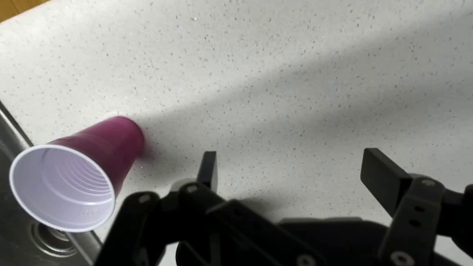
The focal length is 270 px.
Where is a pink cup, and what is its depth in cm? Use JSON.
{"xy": [68, 172], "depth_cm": 29.0}
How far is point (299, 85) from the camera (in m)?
0.314
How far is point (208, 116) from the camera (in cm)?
33.4
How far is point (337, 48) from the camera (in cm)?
29.7
